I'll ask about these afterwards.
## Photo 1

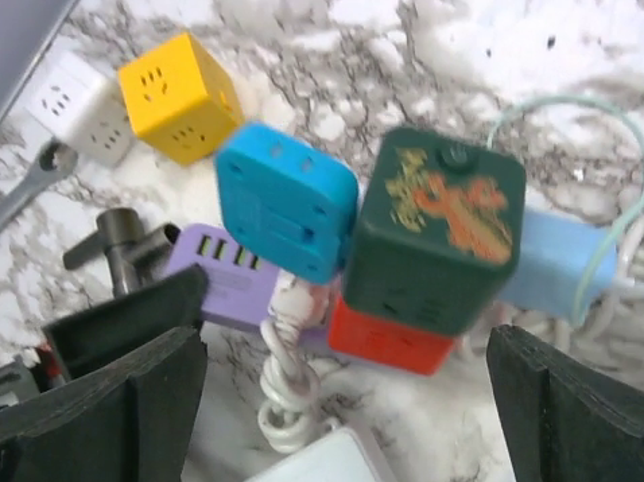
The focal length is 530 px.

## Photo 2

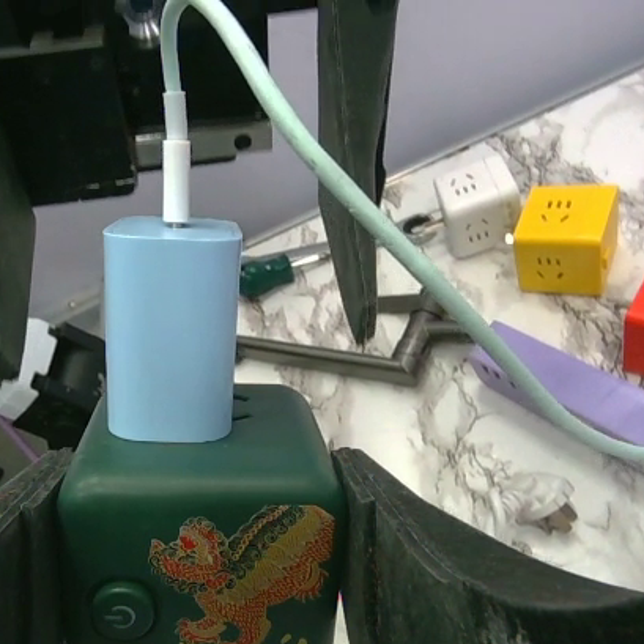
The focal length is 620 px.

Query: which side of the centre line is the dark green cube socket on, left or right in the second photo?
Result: Left.
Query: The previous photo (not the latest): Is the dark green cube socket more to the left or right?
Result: Right.
